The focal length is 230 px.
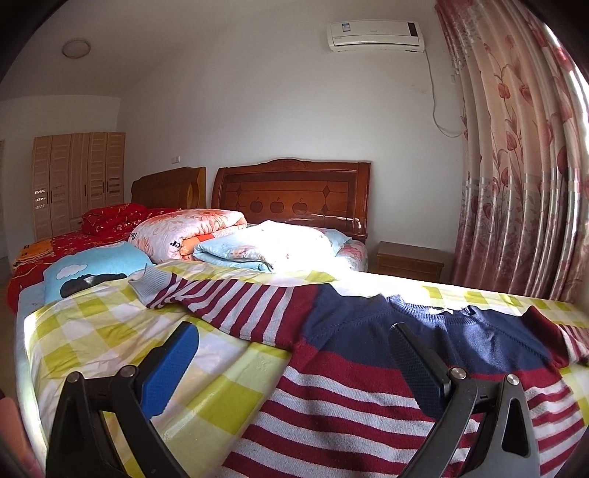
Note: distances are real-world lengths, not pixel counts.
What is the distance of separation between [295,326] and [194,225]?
39.95 inches

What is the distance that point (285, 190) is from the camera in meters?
1.826

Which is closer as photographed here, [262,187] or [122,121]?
[262,187]

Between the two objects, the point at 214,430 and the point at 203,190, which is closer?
the point at 214,430

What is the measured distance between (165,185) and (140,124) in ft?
5.067

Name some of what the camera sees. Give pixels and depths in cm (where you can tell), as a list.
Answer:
- wooden headboard (294,191): 179.9 cm
- blue garment (92,268)

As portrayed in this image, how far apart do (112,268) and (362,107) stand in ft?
6.553

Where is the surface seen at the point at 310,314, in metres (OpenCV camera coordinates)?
(0.024, 0.080, 0.303)

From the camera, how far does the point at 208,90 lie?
1.959 meters

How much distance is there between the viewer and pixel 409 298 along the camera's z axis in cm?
36.9

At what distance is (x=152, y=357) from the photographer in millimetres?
72

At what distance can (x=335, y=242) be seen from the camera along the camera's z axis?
1.359m

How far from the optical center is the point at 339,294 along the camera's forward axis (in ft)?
1.212

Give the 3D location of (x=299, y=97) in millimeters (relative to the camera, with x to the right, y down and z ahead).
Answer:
(62, -1410, 1659)

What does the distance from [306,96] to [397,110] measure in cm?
79.6

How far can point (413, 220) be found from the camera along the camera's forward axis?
1.541 meters

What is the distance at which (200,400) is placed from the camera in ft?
0.549

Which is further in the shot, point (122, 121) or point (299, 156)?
point (122, 121)
